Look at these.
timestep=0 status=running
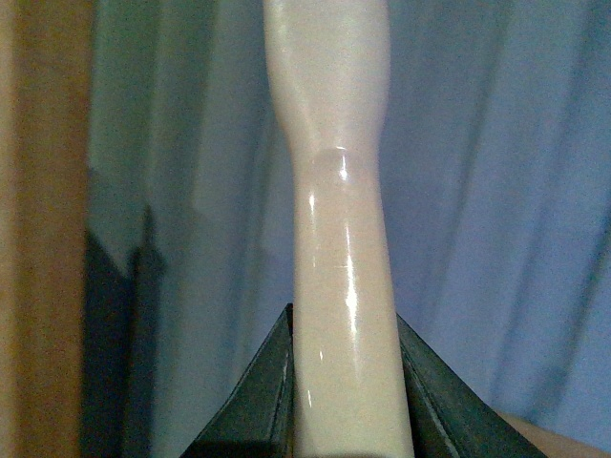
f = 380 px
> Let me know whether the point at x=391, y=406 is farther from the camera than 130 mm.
no
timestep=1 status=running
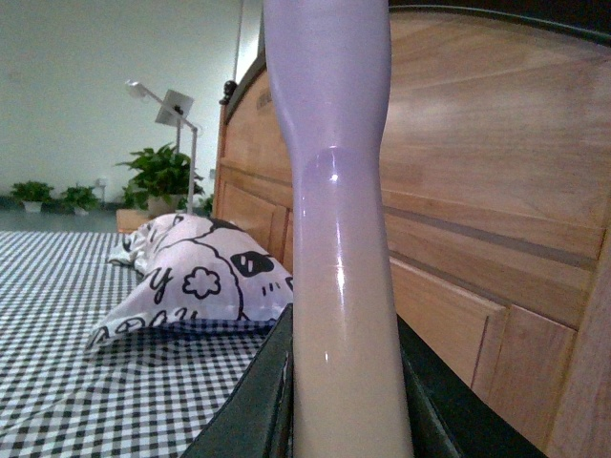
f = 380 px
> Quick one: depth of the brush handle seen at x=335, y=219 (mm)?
92 mm
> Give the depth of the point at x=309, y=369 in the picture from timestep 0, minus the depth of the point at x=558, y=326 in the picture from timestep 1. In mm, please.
-275 mm
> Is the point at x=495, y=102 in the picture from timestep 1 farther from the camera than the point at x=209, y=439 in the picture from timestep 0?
yes
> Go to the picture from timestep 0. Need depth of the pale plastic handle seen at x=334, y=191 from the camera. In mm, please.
93 mm
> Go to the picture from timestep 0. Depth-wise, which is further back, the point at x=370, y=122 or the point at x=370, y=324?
the point at x=370, y=122
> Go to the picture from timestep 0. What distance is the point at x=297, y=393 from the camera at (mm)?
78 mm
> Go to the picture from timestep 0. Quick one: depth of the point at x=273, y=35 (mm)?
111 mm
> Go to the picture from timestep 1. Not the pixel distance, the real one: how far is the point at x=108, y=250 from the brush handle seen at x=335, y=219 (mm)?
1286 mm
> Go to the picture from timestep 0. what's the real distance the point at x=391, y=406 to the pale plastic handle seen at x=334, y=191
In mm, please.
49 mm
